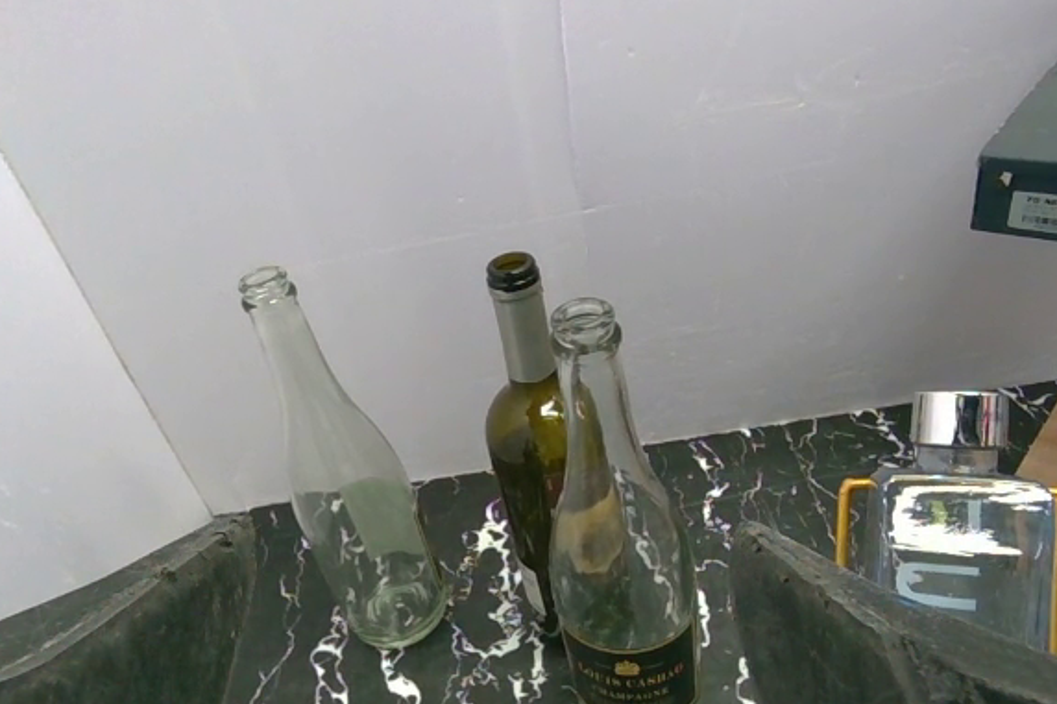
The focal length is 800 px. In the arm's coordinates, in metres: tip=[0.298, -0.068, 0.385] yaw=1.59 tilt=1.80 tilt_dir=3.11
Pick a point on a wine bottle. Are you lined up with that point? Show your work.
Wine bottle: pixel (523, 427)
Going straight down, the gripper lands: below the picture
Gap right in the picture ≈ -0.015 m
Gap up in the picture ≈ 0.271 m
Picture right, in the arm's axes = (cos(yaw), sin(yaw)) = (cos(1.59), sin(1.59)) = (-0.019, 1.000)
Picture up, in the arm's axes = (-sin(yaw), cos(yaw)) = (-1.000, -0.019)
Move = gap right × picture right + gap up × picture up = -0.015 × (-0.019, 1.000) + 0.271 × (-1.000, -0.019) = (-0.271, -0.020) m
New position = tip + move = (0.298, -0.068) + (-0.271, -0.020) = (0.027, -0.088) m
Distance to move = √((-0.271)² + (-0.020)²) = 0.272 m
Lined up (within 0.02 m)? 0.272 ≥ 0.02, so no
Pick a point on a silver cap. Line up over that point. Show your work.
Silver cap: pixel (958, 418)
Going straight down, the gripper lands: below the picture
Gap right in the picture ≈ 0.165 m
Gap up in the picture ≈ 0.146 m
Picture right, in the arm's axes = (cos(yaw), sin(yaw)) = (cos(1.59), sin(1.59)) = (-0.019, 1.000)
Picture up, in the arm's axes = (-sin(yaw), cos(yaw)) = (-1.000, -0.019)
Move = gap right × picture right + gap up × picture up = 0.165 × (-0.019, 1.000) + 0.146 × (-1.000, -0.019) = (-0.149, 0.162) m
New position = tip + move = (0.298, -0.068) + (-0.149, 0.162) = (0.149, 0.094) m
Distance to move = √((-0.149)² + 0.162²) = 0.220 m
Lined up to begin with (within 0.02 m)? 0.220 ≥ 0.02, so no
